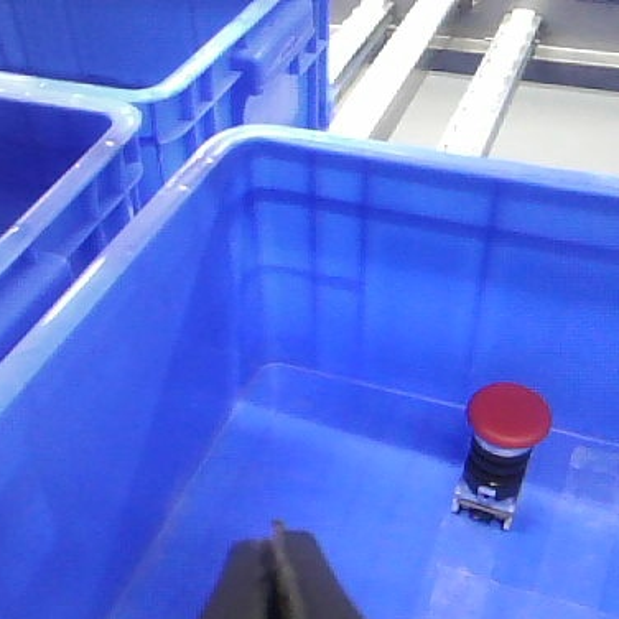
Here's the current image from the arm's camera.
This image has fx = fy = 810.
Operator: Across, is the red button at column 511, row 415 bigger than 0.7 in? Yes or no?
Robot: yes
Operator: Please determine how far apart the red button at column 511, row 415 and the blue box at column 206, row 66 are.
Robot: Going straight from the red button at column 511, row 415 to the blue box at column 206, row 66 covers 11 in.
